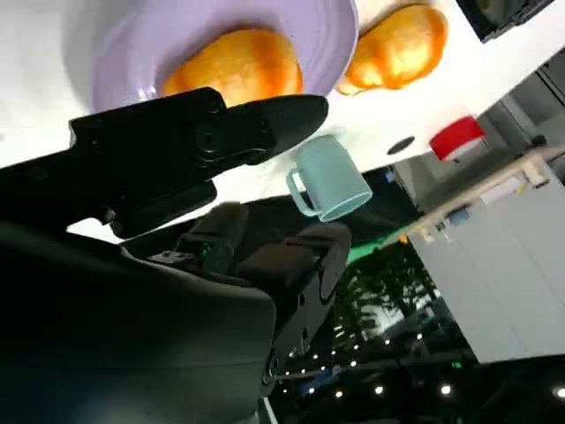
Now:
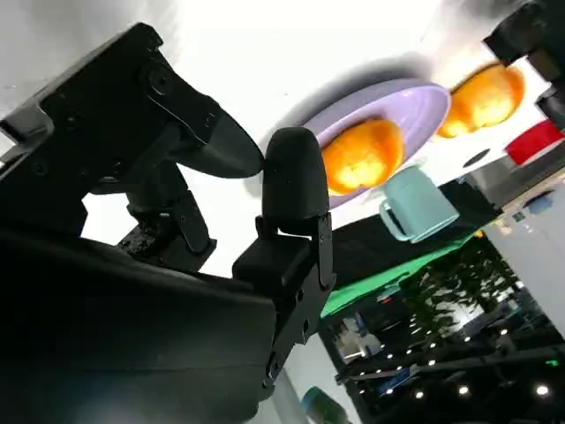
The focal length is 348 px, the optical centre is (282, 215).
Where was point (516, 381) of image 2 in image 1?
[426, 381]
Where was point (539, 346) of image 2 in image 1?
[448, 350]
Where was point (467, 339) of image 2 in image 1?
[387, 342]
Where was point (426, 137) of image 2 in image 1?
[334, 79]
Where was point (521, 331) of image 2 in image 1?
[434, 336]
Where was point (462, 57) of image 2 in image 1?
out of view
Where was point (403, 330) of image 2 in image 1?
[328, 332]
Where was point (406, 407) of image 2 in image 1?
[325, 406]
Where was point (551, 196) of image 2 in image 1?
[469, 210]
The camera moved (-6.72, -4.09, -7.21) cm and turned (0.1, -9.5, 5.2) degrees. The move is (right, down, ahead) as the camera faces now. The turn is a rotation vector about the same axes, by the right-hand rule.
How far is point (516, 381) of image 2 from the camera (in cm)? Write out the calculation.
Same point in image 1: (426, 381)
Lens distortion: small
Corrected for the turn = (426, 381) rotated by (-0.1, 9.5, -5.2) degrees = (516, 379)
Parallax in y = 379 − 381 = -2 px, too small to triangulate
Depth by eye ≈ 358.8 cm
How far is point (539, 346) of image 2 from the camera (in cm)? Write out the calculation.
Same point in image 1: (448, 350)
Lens distortion: small
Corrected for the turn = (448, 350) rotated by (-0.1, 9.5, -5.2) degrees = (539, 345)
Parallax in y = 345 − 346 = -1 px, too small to triangulate
Depth by eye ≈ 358.7 cm
